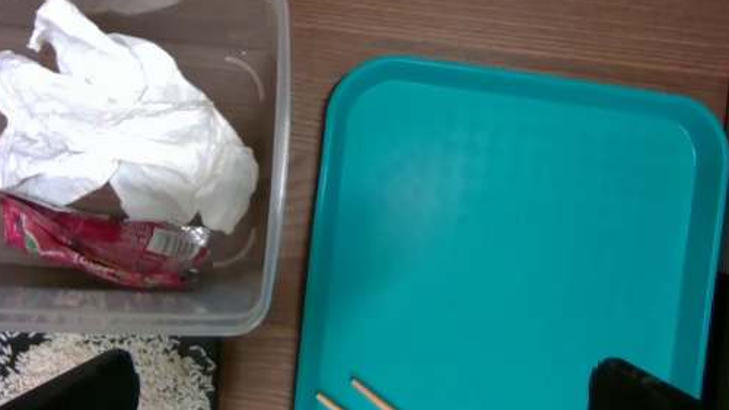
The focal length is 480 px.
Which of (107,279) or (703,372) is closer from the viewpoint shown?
(107,279)

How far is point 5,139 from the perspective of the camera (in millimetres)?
301

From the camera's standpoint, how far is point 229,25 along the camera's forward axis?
0.995 ft

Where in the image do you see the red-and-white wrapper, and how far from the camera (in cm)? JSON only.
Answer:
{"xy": [104, 242], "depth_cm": 30.7}

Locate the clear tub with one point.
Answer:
(270,164)

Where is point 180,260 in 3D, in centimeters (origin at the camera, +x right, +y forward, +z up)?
(-12.4, 31.9, -3.7)

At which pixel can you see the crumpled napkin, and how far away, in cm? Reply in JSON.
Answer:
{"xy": [118, 120], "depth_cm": 29.4}

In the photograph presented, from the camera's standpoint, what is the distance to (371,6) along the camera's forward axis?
341 mm

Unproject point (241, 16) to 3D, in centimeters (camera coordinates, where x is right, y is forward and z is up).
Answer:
(-7.4, 28.5, 11.3)

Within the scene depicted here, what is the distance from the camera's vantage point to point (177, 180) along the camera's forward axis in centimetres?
31.3

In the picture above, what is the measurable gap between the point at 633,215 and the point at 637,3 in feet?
0.533

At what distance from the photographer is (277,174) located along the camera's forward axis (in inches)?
9.54

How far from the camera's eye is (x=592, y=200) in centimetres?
35.7

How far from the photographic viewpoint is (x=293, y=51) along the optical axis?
336 millimetres

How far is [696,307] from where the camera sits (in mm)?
358

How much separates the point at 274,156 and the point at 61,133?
157mm

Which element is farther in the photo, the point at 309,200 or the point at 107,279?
the point at 309,200

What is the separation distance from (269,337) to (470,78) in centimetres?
23.4

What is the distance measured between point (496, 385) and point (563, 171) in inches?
6.64

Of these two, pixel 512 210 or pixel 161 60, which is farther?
pixel 512 210
